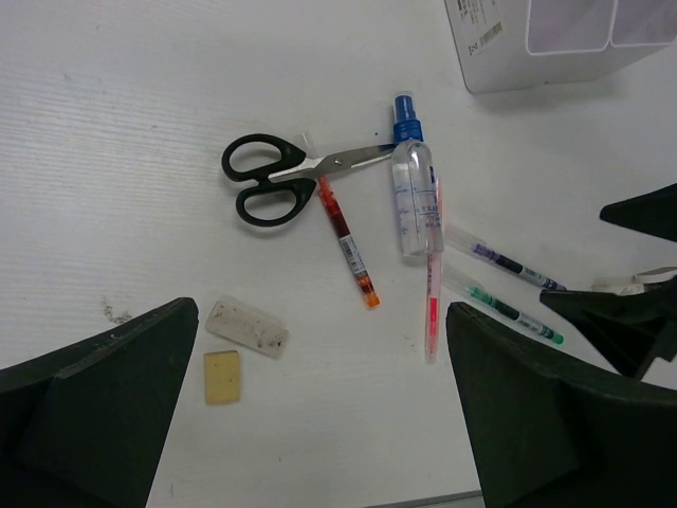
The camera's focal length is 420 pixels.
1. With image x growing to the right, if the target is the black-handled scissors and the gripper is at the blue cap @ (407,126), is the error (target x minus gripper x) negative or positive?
negative
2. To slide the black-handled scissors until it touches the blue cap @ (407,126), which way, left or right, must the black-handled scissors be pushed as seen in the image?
right
